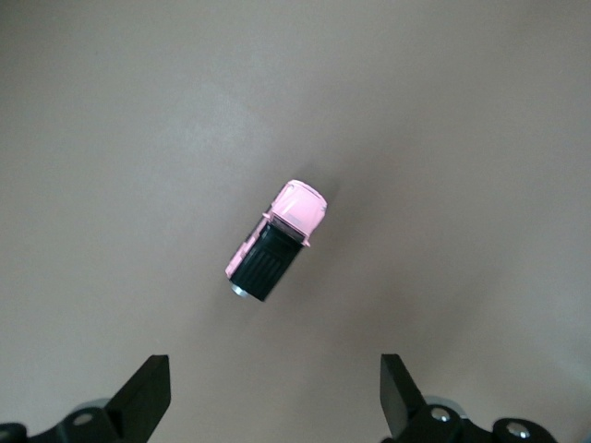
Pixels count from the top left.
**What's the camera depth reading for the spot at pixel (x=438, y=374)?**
44.8cm

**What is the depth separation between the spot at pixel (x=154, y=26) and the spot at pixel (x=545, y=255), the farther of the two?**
8.9cm

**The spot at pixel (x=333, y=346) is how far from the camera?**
42.7cm

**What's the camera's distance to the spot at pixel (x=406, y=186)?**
40.4cm

